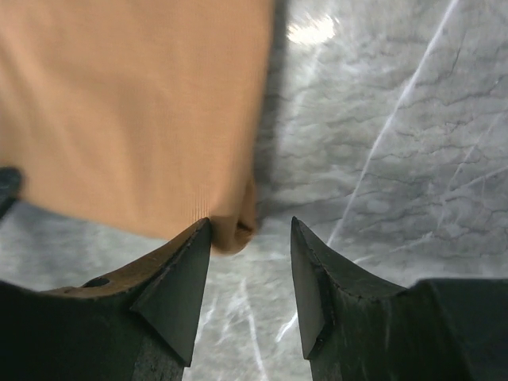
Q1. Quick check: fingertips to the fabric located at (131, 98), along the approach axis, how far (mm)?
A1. approx. 60 millimeters

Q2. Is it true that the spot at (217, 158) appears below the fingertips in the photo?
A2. no

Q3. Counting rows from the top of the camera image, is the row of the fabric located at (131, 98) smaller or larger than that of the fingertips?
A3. smaller

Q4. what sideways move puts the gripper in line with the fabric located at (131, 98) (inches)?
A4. 2.5 inches to the left

